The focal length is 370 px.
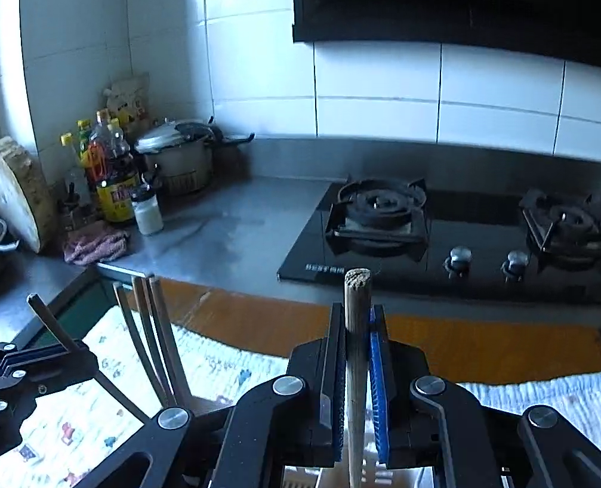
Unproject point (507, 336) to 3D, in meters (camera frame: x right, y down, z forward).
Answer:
(0.290, 0.138, 0.455)

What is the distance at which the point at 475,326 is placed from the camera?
1.588ft

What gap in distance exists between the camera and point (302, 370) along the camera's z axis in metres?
0.092

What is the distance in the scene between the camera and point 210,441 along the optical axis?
73mm

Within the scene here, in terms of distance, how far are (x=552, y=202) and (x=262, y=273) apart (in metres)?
0.652

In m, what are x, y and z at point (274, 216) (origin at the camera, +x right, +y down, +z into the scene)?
(-0.061, -0.062, 0.848)

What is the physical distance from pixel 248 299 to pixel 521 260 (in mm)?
474

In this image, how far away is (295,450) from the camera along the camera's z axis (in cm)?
7.0

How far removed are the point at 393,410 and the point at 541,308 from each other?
0.565 metres

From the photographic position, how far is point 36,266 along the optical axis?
29.02 inches

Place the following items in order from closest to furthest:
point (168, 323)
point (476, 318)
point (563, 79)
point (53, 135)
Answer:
point (168, 323)
point (476, 318)
point (563, 79)
point (53, 135)

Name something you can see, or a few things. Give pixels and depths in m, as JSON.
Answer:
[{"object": "steel counter", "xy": [227, 229], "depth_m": 0.817}, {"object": "lidded steel pot", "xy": [176, 157], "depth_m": 0.912}]

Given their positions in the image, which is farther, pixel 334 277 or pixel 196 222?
pixel 196 222

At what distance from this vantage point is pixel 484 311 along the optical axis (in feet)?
1.706

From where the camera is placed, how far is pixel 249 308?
0.568 metres

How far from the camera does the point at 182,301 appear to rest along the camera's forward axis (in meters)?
0.591

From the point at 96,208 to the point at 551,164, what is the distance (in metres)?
1.199
